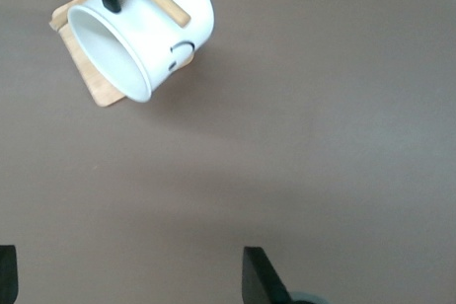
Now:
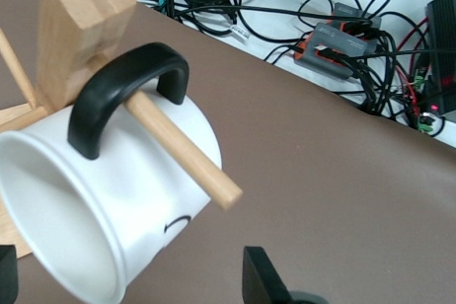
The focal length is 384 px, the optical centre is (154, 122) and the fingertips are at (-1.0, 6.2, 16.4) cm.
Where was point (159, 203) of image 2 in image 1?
[164, 34]
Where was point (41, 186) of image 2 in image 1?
[102, 39]
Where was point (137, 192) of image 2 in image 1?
[148, 29]
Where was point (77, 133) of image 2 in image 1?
out of view
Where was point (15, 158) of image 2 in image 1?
[82, 23]
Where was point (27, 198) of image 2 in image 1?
[97, 49]
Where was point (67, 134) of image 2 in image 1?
[101, 1]
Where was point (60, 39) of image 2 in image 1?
out of view
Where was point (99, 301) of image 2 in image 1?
[141, 97]
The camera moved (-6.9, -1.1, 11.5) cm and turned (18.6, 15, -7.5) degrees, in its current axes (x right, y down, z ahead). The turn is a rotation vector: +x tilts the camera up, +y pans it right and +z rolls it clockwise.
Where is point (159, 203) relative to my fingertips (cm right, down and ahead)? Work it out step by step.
Match in image 1: (164, 34)
Lens distortion: small
With the camera's turn undone = (164, 34) rotated by (-18.6, -15, 7.5) degrees = (65, 155)
Shift in x = 65 - 159 = -94 px
Pixels from centre = 65 - 154 = -89 px
Depth = (focal length · move right - pixels from centre · move ahead) / shift = (384 · (-6.9) - (-89) · 11.5) / (-94) = (-2649.6 - (-1023.5)) / (-94) = -1626.1 / (-94) = 17.3 cm
Right of the camera = (x - centre x) · depth / focal length = (159 - 154) · 17.3 / 384 = 0.2 cm
Down from the camera = (y - centre y) · depth / focal length = (203 - 122) · 17.3 / 384 = 3.6 cm
From the fingertips = (right, down, depth) - fingertips = (0.2, 3.6, 17.3) - (-1.0, 6.2, 16.4) = (1.2, -2.6, 0.9) cm
Between the fingers? no
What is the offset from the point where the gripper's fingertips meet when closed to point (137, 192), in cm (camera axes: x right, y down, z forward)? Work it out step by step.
Match in image 1: (148, 29)
Lens distortion: small
With the camera's turn undone = (148, 29) rotated by (-18.6, -15, 7.5) degrees = (50, 148)
Shift in x = 50 - 137 = -87 px
Pixels from centre = 50 - 154 = -104 px
Depth = (focal length · move right - pixels from centre · move ahead) / shift = (384 · (-6.9) - (-104) · 11.5) / (-87) = (-2649.6 - (-1196)) / (-87) = -1453.6 / (-87) = 16.7 cm
Right of the camera = (x - centre x) · depth / focal length = (137 - 154) · 16.7 / 384 = -0.7 cm
Down from the camera = (y - centre y) · depth / focal length = (192 - 122) · 16.7 / 384 = 3.0 cm
From the fingertips = (right, down, depth) - fingertips = (-0.7, 3.0, 16.7) - (-1.0, 6.2, 16.4) = (0.3, -3.2, 0.3) cm
Between the fingers? no
